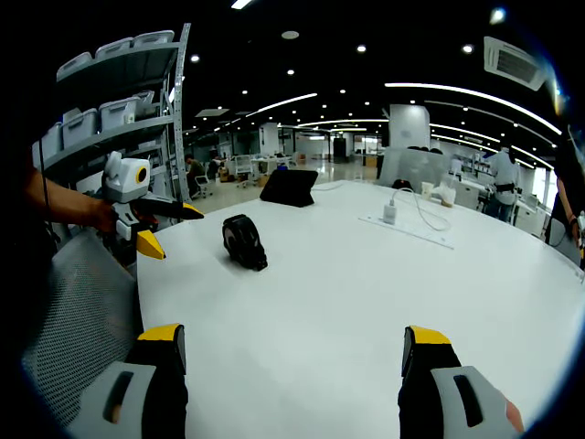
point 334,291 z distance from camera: 28 centimeters.
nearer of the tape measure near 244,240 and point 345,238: The tape measure near 244,240.
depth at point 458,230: 45 centimeters.
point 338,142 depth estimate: 487 centimeters.
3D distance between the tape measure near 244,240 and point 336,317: 20 centimeters.
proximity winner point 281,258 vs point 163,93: Point 281,258.
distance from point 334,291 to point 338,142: 542 centimeters.
